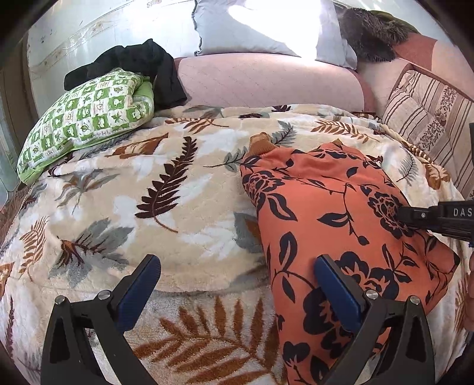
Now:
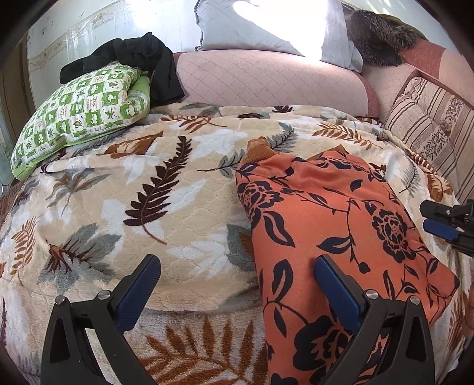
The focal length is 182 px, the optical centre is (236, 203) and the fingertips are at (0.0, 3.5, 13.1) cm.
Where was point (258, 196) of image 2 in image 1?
[262, 182]
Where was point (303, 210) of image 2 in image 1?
[303, 191]
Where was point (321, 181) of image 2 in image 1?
[319, 170]
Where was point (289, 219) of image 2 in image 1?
[291, 199]
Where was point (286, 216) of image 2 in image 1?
[287, 196]
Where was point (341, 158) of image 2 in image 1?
[337, 149]
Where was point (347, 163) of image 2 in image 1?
[342, 152]
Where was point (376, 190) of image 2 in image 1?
[371, 176]
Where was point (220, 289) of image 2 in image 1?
[230, 269]
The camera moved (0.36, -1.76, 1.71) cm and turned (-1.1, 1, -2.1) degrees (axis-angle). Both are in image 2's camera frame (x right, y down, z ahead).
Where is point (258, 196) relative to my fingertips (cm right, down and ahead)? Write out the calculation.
Same point in image 1: (262, 182)
Lens distortion: small
With the camera's turn undone = (262, 182) rotated by (1.1, -1, 2.1) degrees = (260, 179)
Disparity in y = 179 - 196 = -17 px
Pixels from centre = 179 - 203 = -24 px
Depth = (focal length · move down - pixels from centre · move ahead) / disparity = (182 · (-1.76) - (-24) · 1.71) / (-17) = (-320.32 - (-41.04)) / (-17) = -279.28 / (-17) = 16.4 cm
Right of the camera = (x - centre x) · depth / focal length = (258 - 236) · 16.4 / 182 = 2.0 cm
Down from the camera = (y - centre y) · depth / focal length = (196 - 203) · 16.4 / 182 = -0.6 cm
Offset = (right, down, depth) - fingertips = (2.0, -0.6, 16.4) - (0.0, 3.5, 13.1) = (2.0, -4.1, 3.3) cm
Between the fingers? no
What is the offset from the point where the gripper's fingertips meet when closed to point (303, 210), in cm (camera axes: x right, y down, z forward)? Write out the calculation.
Same point in image 1: (303, 191)
Lens distortion: small
With the camera's turn undone = (303, 191) rotated by (1.1, -1, 2.1) degrees = (300, 190)
Disparity in y = 190 - 210 = -20 px
Pixels from centre = 190 - 203 = -13 px
Depth = (focal length · move down - pixels from centre · move ahead) / disparity = (182 · (-1.76) - (-13) · 1.71) / (-20) = (-320.32 - (-22.23)) / (-20) = -298.09 / (-20) = 14.9 cm
Right of the camera ≈ 5.7 cm
Down from the camera ≈ 0.6 cm
Offset = (right, down, depth) - fingertips = (5.7, 0.6, 14.9) - (0.0, 3.5, 13.1) = (5.7, -2.9, 1.8) cm
Between the fingers? no
